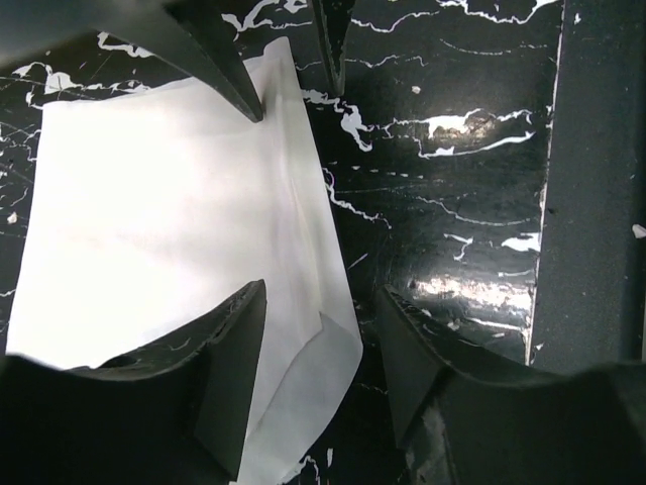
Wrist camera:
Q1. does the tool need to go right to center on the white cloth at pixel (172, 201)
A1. No

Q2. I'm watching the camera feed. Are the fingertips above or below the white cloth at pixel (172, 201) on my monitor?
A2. The fingertips appear below the white cloth at pixel (172, 201) in the camera image.

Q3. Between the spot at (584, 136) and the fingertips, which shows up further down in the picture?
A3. In the picture, the fingertips appear further down.

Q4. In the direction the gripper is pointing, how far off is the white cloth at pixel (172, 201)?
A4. About 5.4 cm, forward only.

